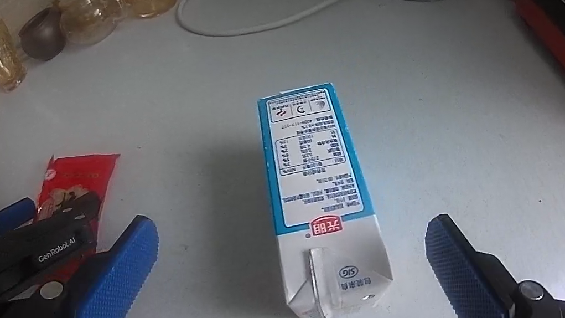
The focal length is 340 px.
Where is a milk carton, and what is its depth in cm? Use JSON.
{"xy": [333, 254], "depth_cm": 12.0}
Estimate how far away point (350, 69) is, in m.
0.271
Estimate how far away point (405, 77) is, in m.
0.256
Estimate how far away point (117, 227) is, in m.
0.214
